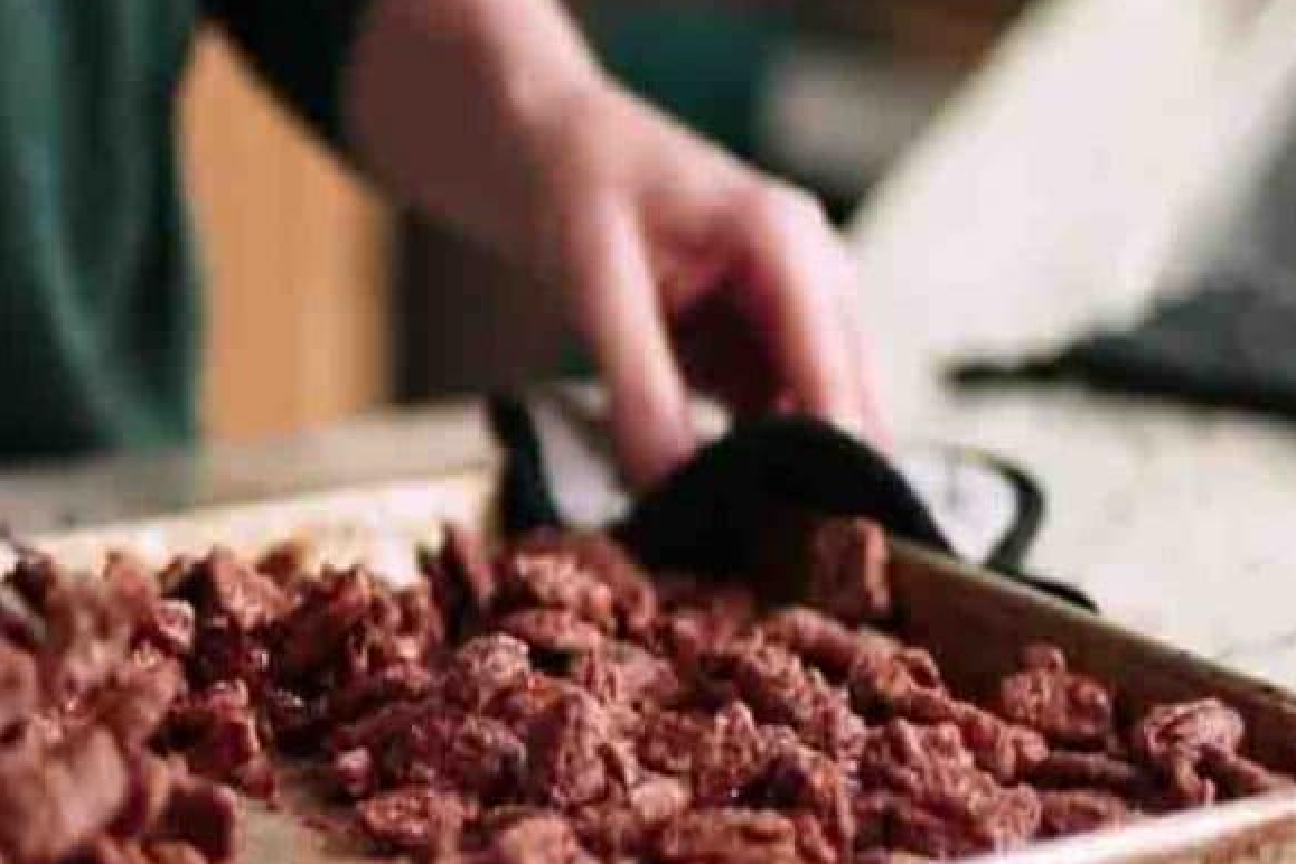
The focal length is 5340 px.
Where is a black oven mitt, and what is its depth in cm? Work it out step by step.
Location: (771, 482)
Edge pixels: (504, 468), (1041, 513)
Size in the image = √((1041 − 504)² + (513 − 468)²) = 539 px
True size ≈ 12.3 cm
Distance from the camera = focal length × true size / size in the image = 5340 × 12.3 / 539 = 121.9 cm
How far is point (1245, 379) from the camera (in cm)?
139.4
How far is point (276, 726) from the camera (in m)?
1.08
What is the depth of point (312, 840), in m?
1.03
